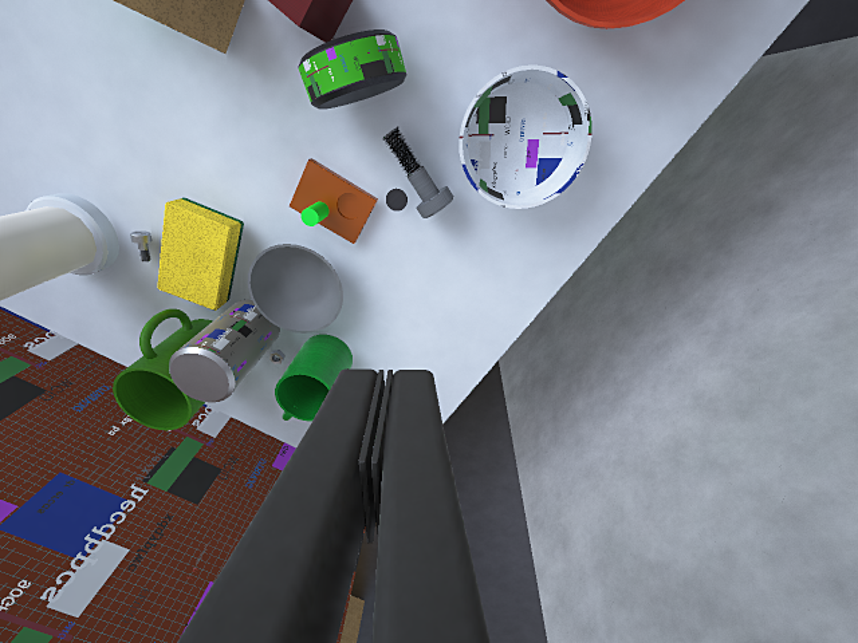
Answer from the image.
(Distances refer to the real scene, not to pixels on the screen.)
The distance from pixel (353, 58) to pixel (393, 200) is 0.14 metres.
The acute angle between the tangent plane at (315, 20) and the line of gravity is 0°.
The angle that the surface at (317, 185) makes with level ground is 0°.
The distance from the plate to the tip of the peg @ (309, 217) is 0.04 metres.
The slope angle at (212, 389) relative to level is 0°.
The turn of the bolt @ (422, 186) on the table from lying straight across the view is 56°.
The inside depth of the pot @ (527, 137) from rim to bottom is 0.04 metres.
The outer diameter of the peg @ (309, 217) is 0.02 metres.
